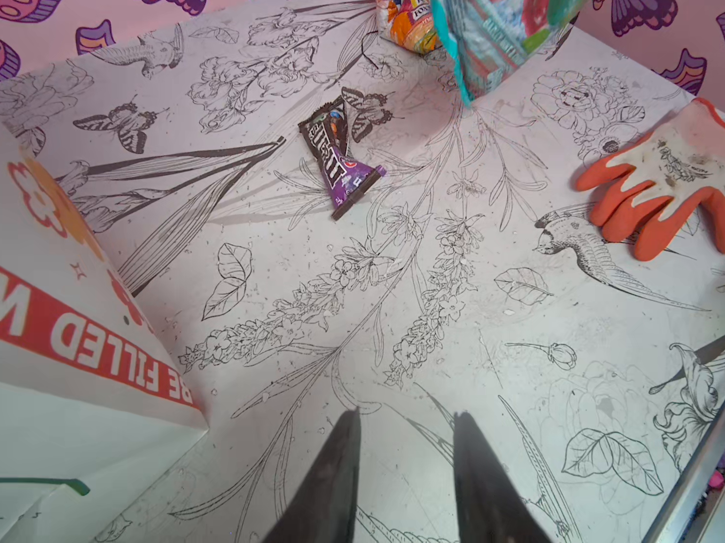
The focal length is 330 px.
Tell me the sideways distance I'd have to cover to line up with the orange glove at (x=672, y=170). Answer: 271 mm to the right
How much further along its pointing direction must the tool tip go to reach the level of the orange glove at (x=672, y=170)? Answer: 267 mm
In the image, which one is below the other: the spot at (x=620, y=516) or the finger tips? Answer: the spot at (x=620, y=516)
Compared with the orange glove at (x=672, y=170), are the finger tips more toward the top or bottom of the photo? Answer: bottom
